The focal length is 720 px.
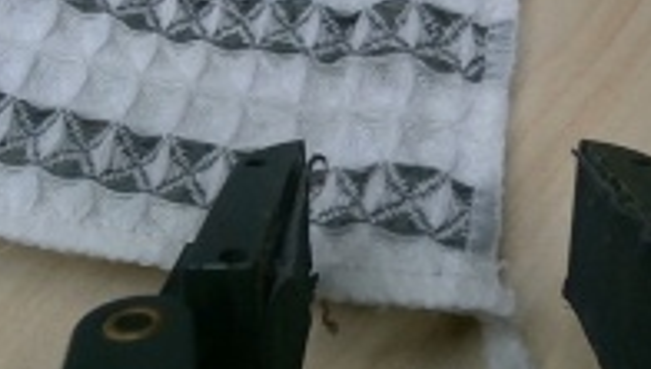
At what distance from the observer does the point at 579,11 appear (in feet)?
0.43

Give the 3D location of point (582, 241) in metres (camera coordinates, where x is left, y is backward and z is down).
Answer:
(-0.032, -0.089, 0.007)

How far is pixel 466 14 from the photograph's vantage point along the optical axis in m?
0.13

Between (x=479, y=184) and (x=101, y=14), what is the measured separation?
8.1 centimetres

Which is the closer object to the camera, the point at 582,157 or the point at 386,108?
the point at 582,157

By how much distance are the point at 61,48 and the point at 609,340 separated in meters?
0.11

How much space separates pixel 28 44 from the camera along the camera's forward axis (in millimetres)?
141

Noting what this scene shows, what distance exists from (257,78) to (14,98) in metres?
0.04

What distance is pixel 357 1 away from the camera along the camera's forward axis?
0.14 meters

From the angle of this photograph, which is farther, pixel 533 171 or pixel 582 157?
pixel 533 171

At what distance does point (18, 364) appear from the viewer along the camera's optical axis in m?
0.12

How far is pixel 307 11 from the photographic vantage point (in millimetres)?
137

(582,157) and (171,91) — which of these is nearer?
(582,157)

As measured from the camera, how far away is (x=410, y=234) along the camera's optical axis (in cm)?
11.2

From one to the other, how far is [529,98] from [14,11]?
101 millimetres

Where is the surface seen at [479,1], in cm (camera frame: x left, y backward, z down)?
(-2.9, -13.3, -3.5)

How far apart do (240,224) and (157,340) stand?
0.02 meters

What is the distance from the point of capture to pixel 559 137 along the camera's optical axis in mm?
123

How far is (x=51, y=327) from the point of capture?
12.2 centimetres

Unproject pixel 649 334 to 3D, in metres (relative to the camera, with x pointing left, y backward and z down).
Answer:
(-0.033, -0.073, 0.015)
